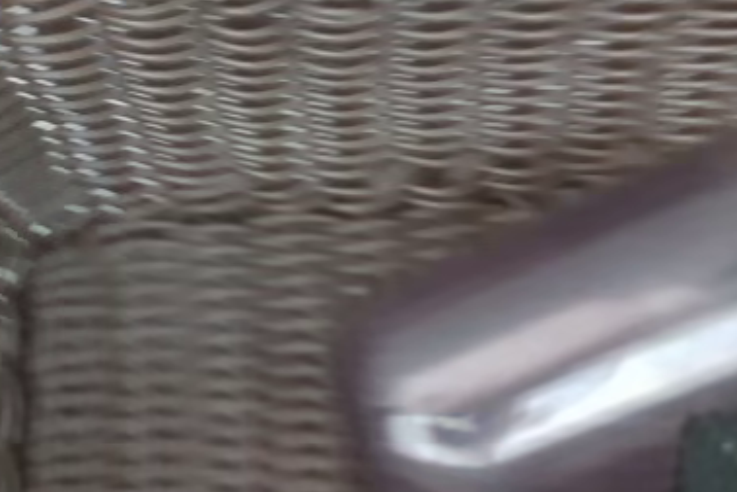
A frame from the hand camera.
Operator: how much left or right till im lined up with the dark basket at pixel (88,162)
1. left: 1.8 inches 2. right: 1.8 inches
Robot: 1. left: 1.8 inches
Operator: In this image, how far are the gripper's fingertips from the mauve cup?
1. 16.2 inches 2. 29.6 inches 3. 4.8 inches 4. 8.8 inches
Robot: 3. 4.8 inches
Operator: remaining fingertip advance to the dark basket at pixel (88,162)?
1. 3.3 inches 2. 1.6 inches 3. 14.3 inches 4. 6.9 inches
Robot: 4. 6.9 inches
